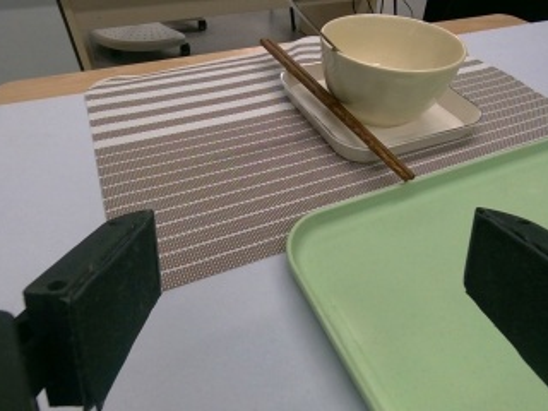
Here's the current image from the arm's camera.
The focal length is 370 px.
depth of pixel [358, 386] ... 0.166 m
pixel [65, 324] z-depth ... 0.060 m
pixel [303, 218] z-depth ... 0.236 m
